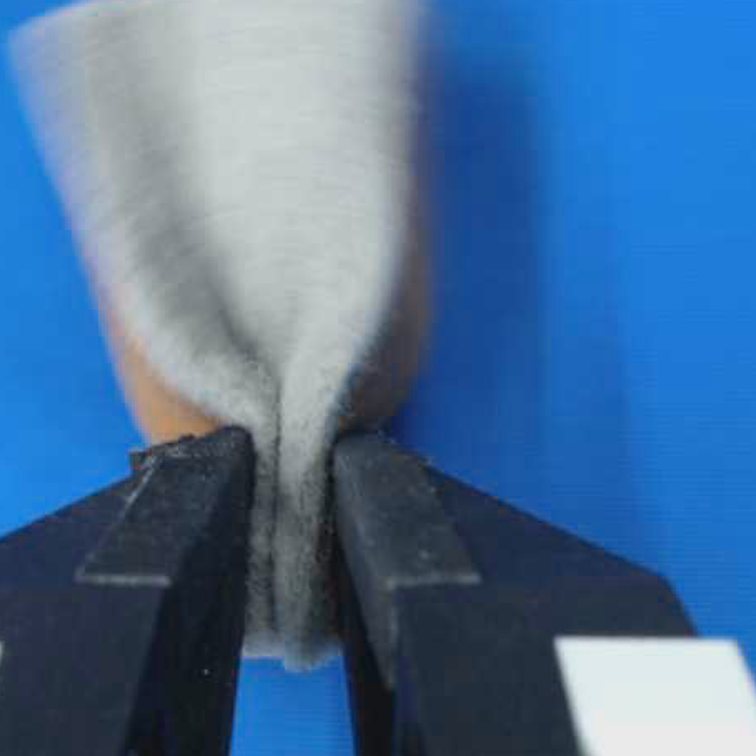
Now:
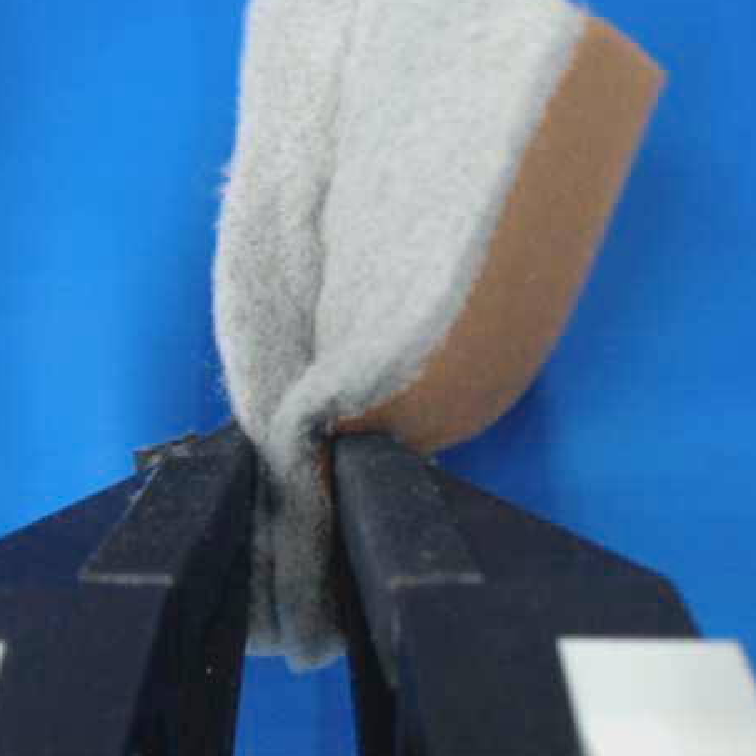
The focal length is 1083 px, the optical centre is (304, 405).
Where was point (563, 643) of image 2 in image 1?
on the gripper
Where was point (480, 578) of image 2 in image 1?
on the gripper
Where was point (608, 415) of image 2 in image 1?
out of view
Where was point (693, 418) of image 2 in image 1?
out of view
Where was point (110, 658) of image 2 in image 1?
on the gripper
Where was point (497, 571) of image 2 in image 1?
on the gripper
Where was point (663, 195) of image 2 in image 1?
out of view
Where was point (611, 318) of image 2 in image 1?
out of view
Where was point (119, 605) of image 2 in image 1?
on the gripper
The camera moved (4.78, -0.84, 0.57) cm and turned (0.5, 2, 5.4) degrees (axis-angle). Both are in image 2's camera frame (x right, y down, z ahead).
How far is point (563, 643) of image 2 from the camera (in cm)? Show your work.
Same point in image 1: it moves with the camera, so can't triangulate
Depth ≈ 7.5 cm
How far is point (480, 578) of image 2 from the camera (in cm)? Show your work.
Same point in image 1: it moves with the camera, so can't triangulate
Depth ≈ 8.3 cm
